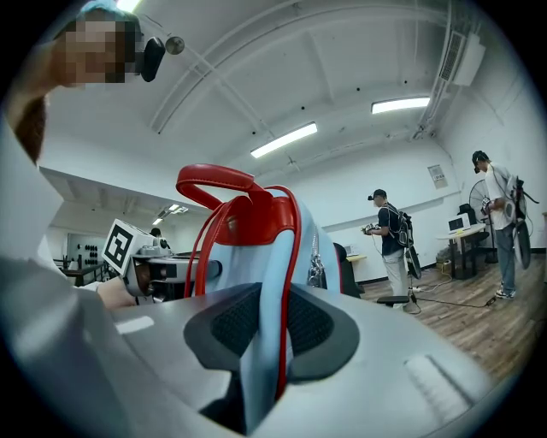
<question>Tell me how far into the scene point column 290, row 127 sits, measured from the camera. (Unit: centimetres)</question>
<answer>232.4 cm</answer>
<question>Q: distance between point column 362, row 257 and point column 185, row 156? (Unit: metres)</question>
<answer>4.490 m</answer>
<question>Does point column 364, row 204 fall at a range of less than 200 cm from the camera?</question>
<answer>No</answer>
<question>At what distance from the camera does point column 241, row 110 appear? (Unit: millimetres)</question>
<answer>1867 mm</answer>
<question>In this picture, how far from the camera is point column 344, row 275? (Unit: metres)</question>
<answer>0.907 m</answer>
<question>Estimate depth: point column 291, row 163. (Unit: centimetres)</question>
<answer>280.2 cm</answer>
